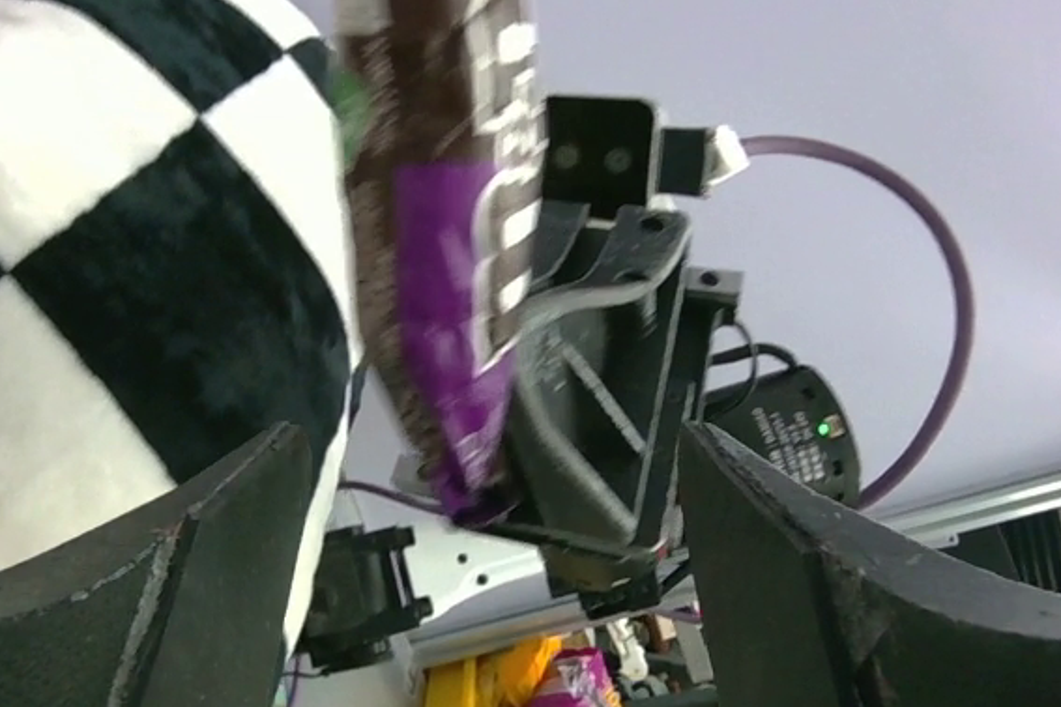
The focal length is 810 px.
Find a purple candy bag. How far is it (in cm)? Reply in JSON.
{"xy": [431, 14], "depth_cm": 9.8}
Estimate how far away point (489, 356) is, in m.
0.116
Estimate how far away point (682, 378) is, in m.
0.236
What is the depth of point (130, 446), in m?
0.290
